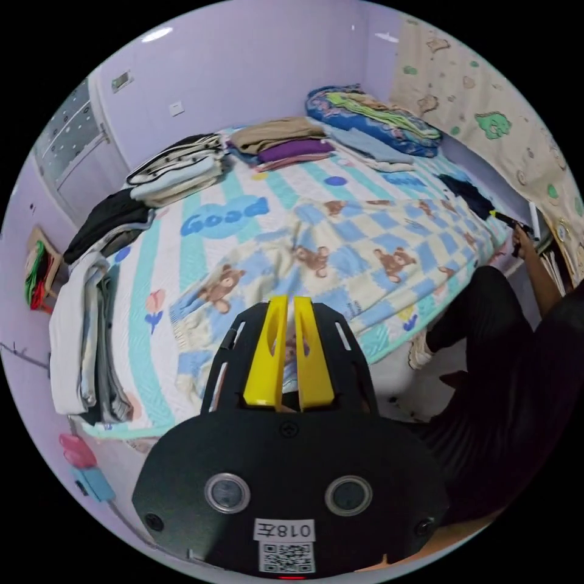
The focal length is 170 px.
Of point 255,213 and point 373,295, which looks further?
point 255,213

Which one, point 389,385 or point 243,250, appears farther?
point 389,385

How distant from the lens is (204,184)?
2.110ft

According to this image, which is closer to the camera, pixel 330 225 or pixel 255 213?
pixel 330 225

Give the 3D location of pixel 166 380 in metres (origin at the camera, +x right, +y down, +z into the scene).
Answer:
(-0.306, 0.199, 0.315)

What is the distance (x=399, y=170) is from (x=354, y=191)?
1.689 feet

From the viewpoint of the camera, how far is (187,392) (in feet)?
0.97

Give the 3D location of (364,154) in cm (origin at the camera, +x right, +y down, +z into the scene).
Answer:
(40.5, -82.3, 73.1)

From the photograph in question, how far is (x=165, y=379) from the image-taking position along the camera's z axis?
12.40 inches

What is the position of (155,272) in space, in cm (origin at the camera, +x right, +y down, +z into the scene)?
(-44.9, -8.0, 44.4)

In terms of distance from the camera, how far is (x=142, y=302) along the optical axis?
1.293 feet

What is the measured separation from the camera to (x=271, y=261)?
1.338 feet

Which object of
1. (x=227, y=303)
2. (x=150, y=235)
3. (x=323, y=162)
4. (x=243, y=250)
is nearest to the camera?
(x=227, y=303)

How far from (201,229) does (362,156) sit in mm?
941

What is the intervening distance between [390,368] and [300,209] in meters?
1.19

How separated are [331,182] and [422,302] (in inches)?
23.92

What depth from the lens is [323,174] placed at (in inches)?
26.84

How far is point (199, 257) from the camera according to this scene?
0.47 meters

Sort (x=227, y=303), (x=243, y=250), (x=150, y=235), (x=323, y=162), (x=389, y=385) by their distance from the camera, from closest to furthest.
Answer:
(x=227, y=303)
(x=243, y=250)
(x=150, y=235)
(x=323, y=162)
(x=389, y=385)

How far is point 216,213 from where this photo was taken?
0.57m

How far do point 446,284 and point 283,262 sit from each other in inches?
22.46

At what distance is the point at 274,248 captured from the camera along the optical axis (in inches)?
16.86

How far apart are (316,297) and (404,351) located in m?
1.17
